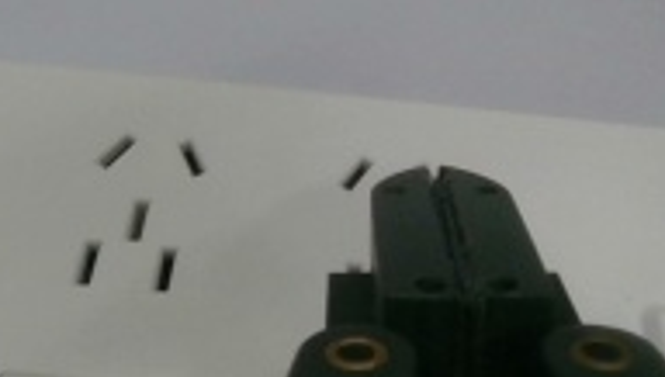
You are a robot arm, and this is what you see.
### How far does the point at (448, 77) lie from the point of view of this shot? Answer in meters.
0.190 meters

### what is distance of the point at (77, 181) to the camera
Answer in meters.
0.134 meters

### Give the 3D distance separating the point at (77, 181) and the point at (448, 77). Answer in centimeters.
9.7 centimeters

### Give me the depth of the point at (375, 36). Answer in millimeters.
197 millimeters

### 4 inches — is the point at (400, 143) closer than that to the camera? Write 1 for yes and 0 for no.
0

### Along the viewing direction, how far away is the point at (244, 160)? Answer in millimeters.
140 millimeters

